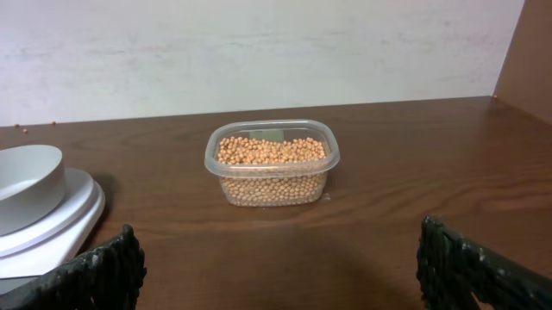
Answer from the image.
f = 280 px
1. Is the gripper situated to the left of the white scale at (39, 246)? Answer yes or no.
no
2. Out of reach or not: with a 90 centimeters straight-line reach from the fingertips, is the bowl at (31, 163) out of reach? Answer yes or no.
no
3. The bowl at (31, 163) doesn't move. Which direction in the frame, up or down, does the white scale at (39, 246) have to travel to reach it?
up
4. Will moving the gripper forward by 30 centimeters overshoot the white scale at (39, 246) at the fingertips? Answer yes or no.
yes
